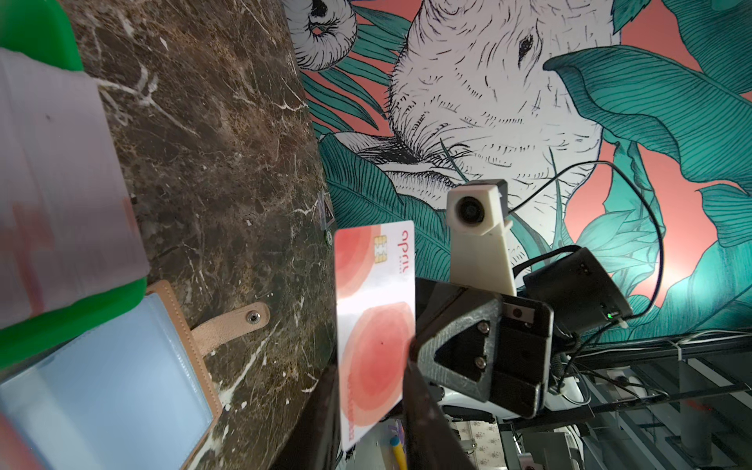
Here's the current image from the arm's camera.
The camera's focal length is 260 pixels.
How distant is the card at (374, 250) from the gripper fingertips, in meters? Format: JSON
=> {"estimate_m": 0.043}
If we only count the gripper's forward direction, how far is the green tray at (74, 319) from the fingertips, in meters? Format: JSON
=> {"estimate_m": 0.010}
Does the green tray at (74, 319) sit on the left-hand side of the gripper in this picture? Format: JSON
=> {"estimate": true}
